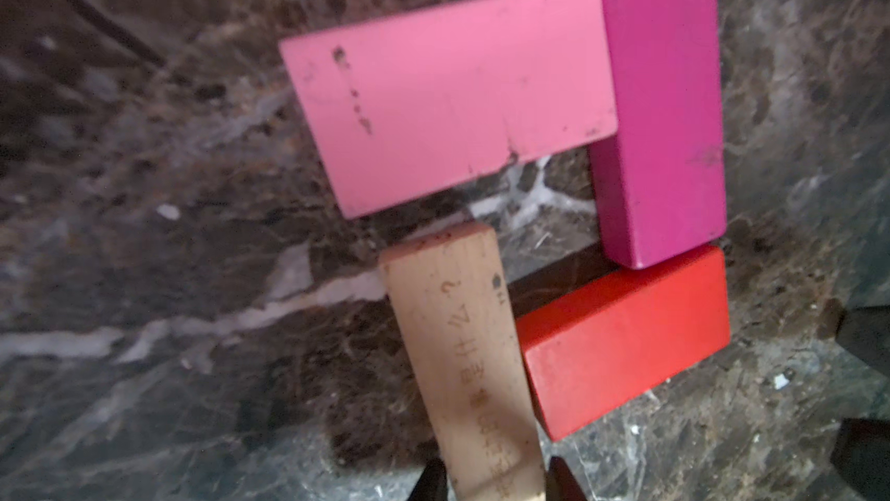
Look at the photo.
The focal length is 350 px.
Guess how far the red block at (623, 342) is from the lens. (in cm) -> About 9.2 centimetres
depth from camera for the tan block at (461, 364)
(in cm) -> About 8.1 centimetres
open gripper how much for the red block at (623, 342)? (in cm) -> About 3.2 centimetres
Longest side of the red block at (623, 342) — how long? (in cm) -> About 6.0 centimetres
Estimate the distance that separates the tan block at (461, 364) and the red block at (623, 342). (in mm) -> About 43 millimetres
